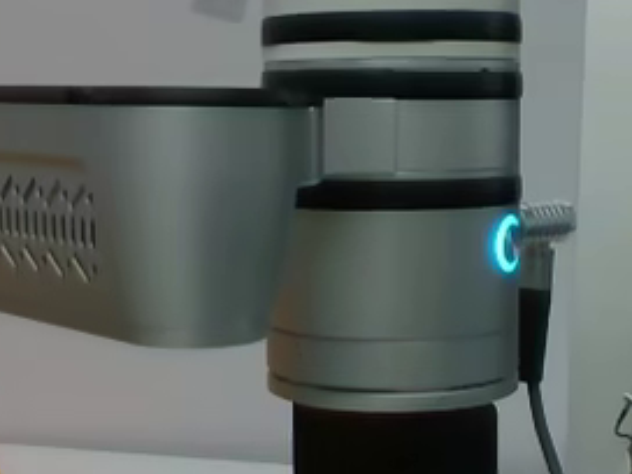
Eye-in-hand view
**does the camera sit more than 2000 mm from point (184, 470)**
no

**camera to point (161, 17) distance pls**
808 mm

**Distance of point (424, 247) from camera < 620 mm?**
yes

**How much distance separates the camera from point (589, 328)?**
2555 mm

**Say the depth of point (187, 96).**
266 mm

